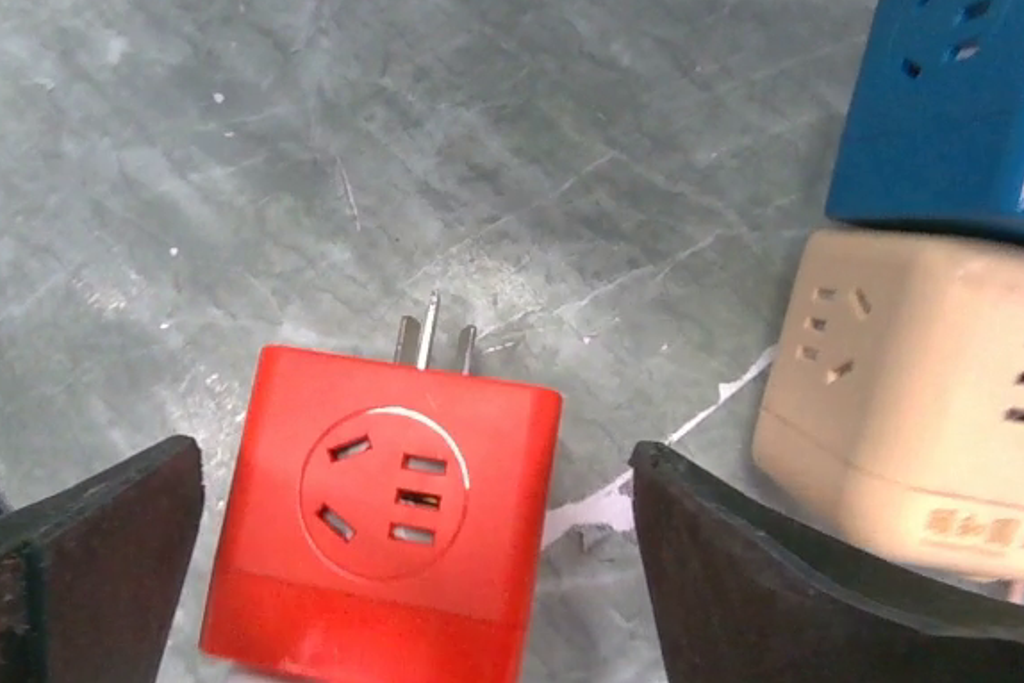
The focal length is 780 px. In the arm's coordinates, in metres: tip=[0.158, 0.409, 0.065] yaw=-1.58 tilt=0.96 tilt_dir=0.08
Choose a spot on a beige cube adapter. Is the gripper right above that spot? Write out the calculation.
Beige cube adapter: pixel (973, 419)
Spot straight below the gripper: (414, 455)
Error right in the picture: about 0.098 m
Error up in the picture: about 0.006 m
Picture right, in the arm's axes = (cos(yaw), sin(yaw)) = (cos(-1.58), sin(-1.58)) = (-0.009, -1.000)
Picture up, in the arm's axes = (-sin(yaw), cos(yaw)) = (1.000, -0.009)
Move = error right * picture right + error up * picture up = 0.098 * (-0.009, -1.000) + 0.006 * (1.000, -0.009) = (0.005, -0.098) m
New position = tip + move = (0.158, 0.409) + (0.005, -0.098) = (0.163, 0.311) m
Length of the move = sqrt(0.005^2 + (-0.098)^2) = 0.098 m
Lined up (within 0.02 m)? 0.098 >= 0.02, so no
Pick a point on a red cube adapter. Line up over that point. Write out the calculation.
Red cube adapter: pixel (384, 512)
Spot straight below the gripper: (414, 455)
Error right in the picture: about -0.004 m
Error up in the picture: about -0.010 m
Picture right, in the arm's axes = (cos(yaw), sin(yaw)) = (cos(-1.58), sin(-1.58)) = (-0.009, -1.000)
Picture up, in the arm's axes = (-sin(yaw), cos(yaw)) = (1.000, -0.009)
Move = error right * picture right + error up * picture up = -0.004 * (-0.009, -1.000) + (-0.010) * (1.000, -0.009) = (-0.010, 0.004) m
New position = tip + move = (0.158, 0.409) + (-0.010, 0.004) = (0.148, 0.413) m
Length of the move = sqrt((-0.010)^2 + 0.004^2) = 0.011 m
Lined up before moving (within 0.02 m)? 0.011 < 0.02, so yes
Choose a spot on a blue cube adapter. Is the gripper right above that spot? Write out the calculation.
Blue cube adapter: pixel (1015, 125)
Spot straight below the gripper: (414, 455)
Error right in the picture: about 0.096 m
Error up in the picture: about 0.050 m
Picture right, in the arm's axes = (cos(yaw), sin(yaw)) = (cos(-1.58), sin(-1.58)) = (-0.009, -1.000)
Picture up, in the arm's axes = (-sin(yaw), cos(yaw)) = (1.000, -0.009)
Move = error right * picture right + error up * picture up = 0.096 * (-0.009, -1.000) + 0.050 * (1.000, -0.009) = (0.049, -0.096) m
New position = tip + move = (0.158, 0.409) + (0.049, -0.096) = (0.207, 0.313) m
Length of the move = sqrt(0.049^2 + (-0.096)^2) = 0.108 m
Lined up (within 0.02 m)? 0.108 >= 0.02, so no
